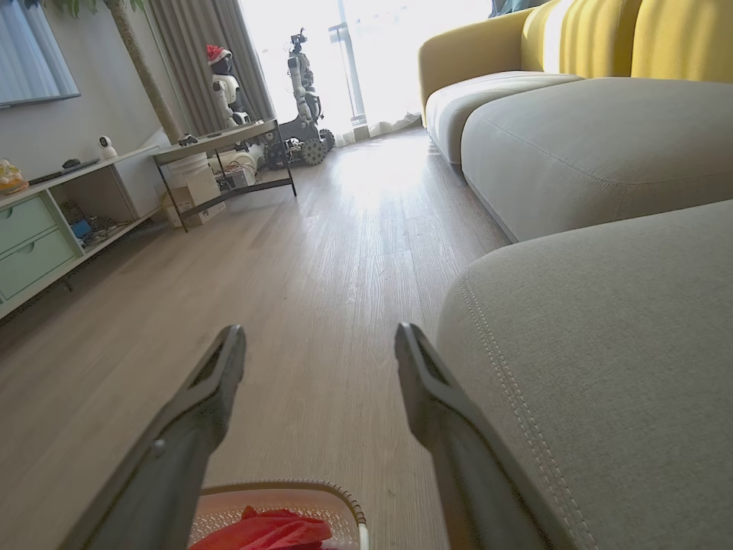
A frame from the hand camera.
camera depth of pixel [500, 111] - 4 ft
camera depth of pixel [118, 438] - 3 ft
camera depth of pixel [389, 50] - 12 ft
camera depth of pixel [398, 125] - 12 ft
camera depth of pixel [323, 297] - 4 ft
camera depth of pixel [418, 211] - 6 ft
pixel [421, 21] observed depth - 11 ft
